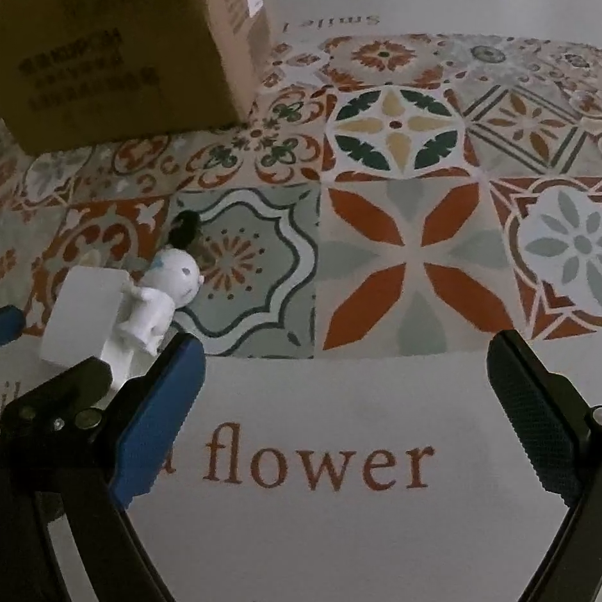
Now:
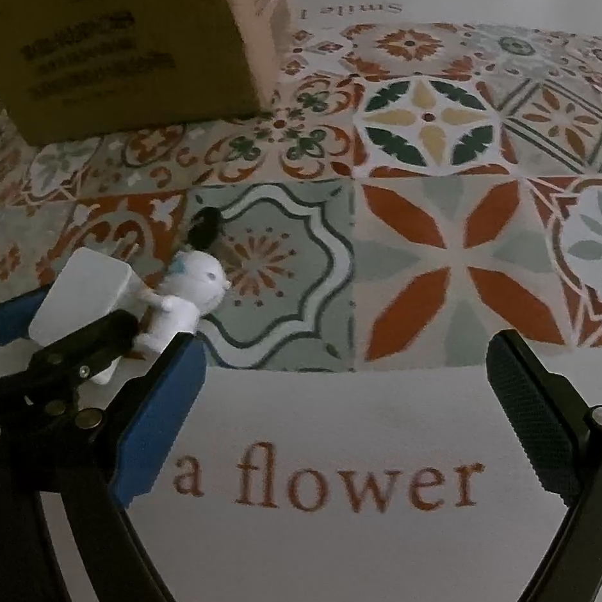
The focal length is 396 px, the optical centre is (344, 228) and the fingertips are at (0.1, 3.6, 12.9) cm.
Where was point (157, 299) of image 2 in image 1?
[137, 290]
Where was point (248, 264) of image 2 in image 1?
[222, 262]
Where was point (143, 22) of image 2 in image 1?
[130, 40]
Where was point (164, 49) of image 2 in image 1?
[150, 65]
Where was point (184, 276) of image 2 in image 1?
[161, 271]
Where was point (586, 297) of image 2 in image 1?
[542, 292]
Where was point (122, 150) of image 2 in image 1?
[111, 159]
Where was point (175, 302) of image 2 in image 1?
[153, 293]
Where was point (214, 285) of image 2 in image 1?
[188, 279]
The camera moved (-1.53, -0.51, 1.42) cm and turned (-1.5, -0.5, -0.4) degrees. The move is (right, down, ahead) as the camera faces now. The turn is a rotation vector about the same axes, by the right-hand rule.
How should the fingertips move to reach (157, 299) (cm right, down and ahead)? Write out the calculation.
Same point in image 1: (137, 290)
Lens distortion: noticeable, but triangulation still works here
With the camera's turn undone = (137, 290) rotated by (1.5, 0.5, 0.4) degrees = (142, 278)
Shift in y = 278 - 299 = -21 px
Pixels from centre = 278 - 228 = 50 px
Depth = (focal length * move down - pixels from centre * move ahead) / shift = (396 * (-0.51) - 50 * 1.42) / (-21) = (-201.96 - 71) / (-21) = -272.96 / (-21) = 13.0 cm
Right of the camera: about -6.8 cm
Down from the camera: about 2.6 cm
From the fingertips = (right, down, depth) - fingertips = (-6.8, 2.6, 13.0) - (0.1, 3.6, 12.9) = (-6.9, -1.0, 0.1) cm
Would closing now pinch that exact spot? no
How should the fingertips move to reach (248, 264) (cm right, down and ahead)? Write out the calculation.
Same point in image 1: (222, 262)
Lens distortion: too large to triangulate
Depth by eye: about 17.7 cm
Right of the camera = (x - centre x) * depth / focal length = (248 - 344) * 17.7 / 396 = -4.3 cm
Down from the camera = (y - centre y) * depth / focal length = (264 - 228) * 17.7 / 396 = 1.6 cm
From the fingertips = (right, down, depth) - fingertips = (-4.3, 1.6, 17.7) - (0.1, 3.6, 12.9) = (-4.4, -2.0, 4.8) cm
Would closing now pinch that exact spot? no
